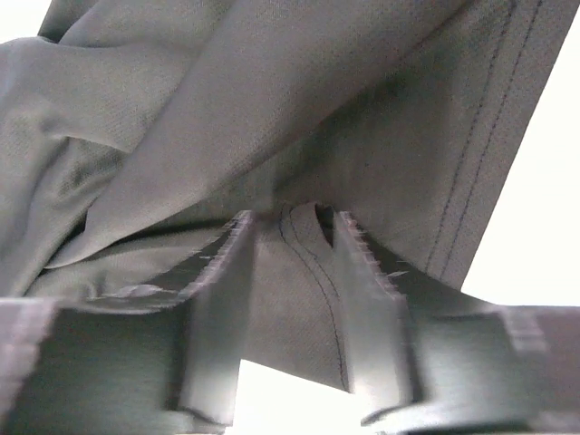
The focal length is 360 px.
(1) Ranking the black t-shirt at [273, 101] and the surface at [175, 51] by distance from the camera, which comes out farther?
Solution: the surface at [175, 51]
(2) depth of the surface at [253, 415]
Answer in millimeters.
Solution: ~233 millimeters
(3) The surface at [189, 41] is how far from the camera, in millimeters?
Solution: ~185 millimeters
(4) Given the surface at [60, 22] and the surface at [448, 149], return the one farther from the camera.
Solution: the surface at [60, 22]
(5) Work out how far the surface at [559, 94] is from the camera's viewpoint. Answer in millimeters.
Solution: ~140 millimeters
